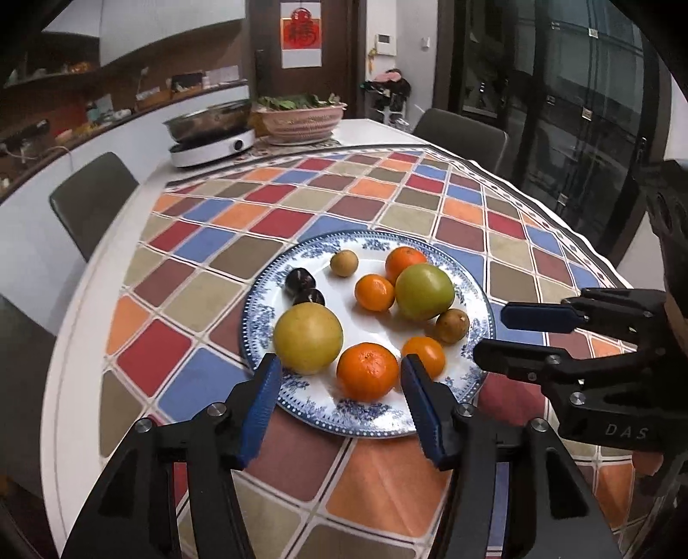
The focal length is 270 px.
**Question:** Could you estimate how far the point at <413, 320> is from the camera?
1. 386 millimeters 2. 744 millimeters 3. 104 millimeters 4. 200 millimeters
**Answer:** 4. 200 millimeters

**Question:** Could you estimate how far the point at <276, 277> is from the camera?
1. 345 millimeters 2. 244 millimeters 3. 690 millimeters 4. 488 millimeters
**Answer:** 2. 244 millimeters

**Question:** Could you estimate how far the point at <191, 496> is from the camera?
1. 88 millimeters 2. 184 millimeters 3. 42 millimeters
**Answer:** 3. 42 millimeters

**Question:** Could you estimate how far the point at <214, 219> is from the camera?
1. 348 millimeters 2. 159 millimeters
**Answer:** 1. 348 millimeters

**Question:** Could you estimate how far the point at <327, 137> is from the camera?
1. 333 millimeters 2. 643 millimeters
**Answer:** 2. 643 millimeters

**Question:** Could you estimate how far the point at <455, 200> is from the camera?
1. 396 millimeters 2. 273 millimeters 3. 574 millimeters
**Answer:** 1. 396 millimeters

